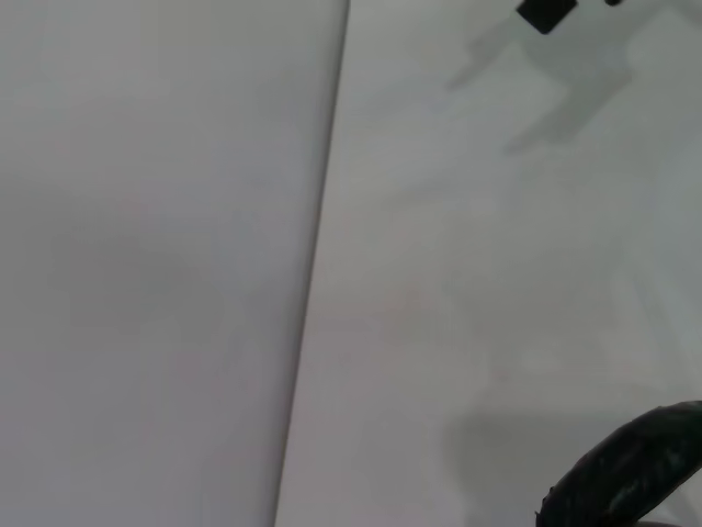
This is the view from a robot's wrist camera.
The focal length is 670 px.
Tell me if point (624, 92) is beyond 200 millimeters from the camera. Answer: Yes.
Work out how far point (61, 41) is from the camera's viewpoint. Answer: The camera sees point (61, 41) at a depth of 31.5 centimeters.
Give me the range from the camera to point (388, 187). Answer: The range from the camera to point (388, 187) is 45.7 centimeters.
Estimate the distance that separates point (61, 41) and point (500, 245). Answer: As the crow flies, point (61, 41) to point (500, 245) is 25.6 centimeters.
